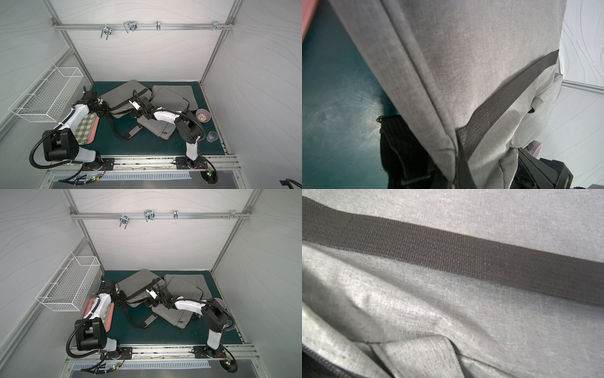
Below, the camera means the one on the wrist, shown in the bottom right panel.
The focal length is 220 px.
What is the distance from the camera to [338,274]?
11.7 centimetres

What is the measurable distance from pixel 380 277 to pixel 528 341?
0.315ft

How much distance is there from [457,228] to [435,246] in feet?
0.09

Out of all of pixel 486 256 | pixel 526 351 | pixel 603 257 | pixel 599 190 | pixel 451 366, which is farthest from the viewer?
pixel 599 190

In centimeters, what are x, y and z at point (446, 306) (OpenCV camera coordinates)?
(-0.5, 1.3, 13.1)

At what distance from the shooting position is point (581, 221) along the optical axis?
19.6cm

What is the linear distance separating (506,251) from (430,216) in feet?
0.20

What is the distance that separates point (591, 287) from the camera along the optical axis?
0.521ft

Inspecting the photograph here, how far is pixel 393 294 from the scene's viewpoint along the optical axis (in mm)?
119

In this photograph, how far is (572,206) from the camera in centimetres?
20.5

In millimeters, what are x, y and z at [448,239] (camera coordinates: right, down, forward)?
(-4, -28, 159)

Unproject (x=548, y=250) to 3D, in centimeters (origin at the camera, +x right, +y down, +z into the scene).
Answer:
(6.7, -2.0, 17.4)

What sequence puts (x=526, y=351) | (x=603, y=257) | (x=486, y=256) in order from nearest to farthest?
(x=526, y=351), (x=486, y=256), (x=603, y=257)

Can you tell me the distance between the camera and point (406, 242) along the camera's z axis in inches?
5.84

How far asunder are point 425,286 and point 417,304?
0.02m

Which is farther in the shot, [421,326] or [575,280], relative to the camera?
[575,280]

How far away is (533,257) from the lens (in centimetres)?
16.5

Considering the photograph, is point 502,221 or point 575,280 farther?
point 502,221

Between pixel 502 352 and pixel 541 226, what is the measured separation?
0.11 meters

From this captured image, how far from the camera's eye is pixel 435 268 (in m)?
0.14

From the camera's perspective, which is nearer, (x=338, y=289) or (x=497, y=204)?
(x=338, y=289)

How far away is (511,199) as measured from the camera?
197 millimetres

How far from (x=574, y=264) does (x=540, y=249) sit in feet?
0.08
